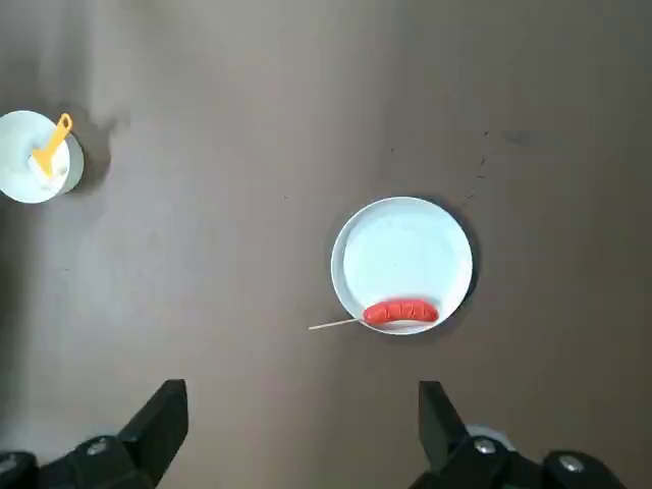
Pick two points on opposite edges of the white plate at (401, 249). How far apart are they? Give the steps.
Actual size ≈ 18.3 cm
Opposite edges: (331, 265), (472, 265)
Size in pixels = 472 - 331 = 141 px
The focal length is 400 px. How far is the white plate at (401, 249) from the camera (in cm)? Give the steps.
Depth = focal length · actual size / size in pixels = 400 · 18.3 / 141 = 51.9 cm
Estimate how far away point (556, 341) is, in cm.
53.0
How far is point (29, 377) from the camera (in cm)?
60.4
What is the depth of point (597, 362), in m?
0.529
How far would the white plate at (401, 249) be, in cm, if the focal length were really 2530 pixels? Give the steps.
Depth = focal length · actual size / size in pixels = 2530 · 18.3 / 141 = 328.4 cm
